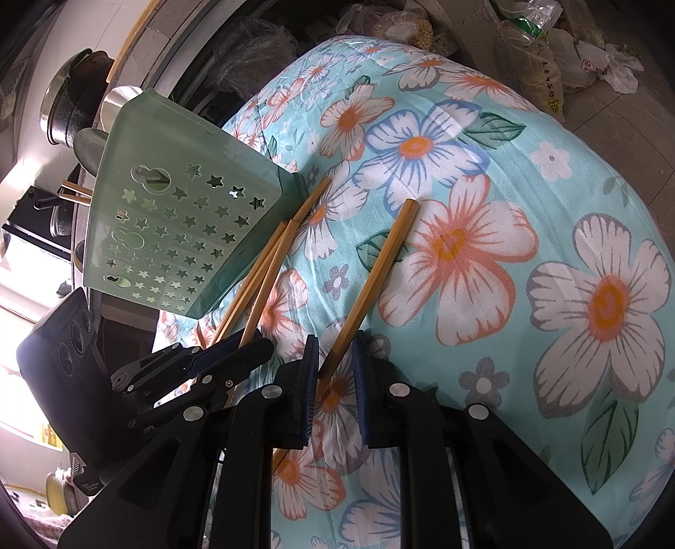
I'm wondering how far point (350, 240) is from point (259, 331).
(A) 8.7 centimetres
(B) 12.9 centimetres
(A) 8.7 centimetres
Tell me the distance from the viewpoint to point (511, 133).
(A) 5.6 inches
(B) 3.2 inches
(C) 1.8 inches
(B) 3.2 inches
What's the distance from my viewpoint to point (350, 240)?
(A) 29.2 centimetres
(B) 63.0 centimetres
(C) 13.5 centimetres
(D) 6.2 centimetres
(C) 13.5 centimetres
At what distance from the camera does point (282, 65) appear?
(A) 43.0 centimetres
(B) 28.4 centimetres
(A) 43.0 centimetres
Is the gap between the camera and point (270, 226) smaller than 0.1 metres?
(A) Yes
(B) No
(B) No
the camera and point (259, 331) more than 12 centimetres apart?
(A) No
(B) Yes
(B) Yes
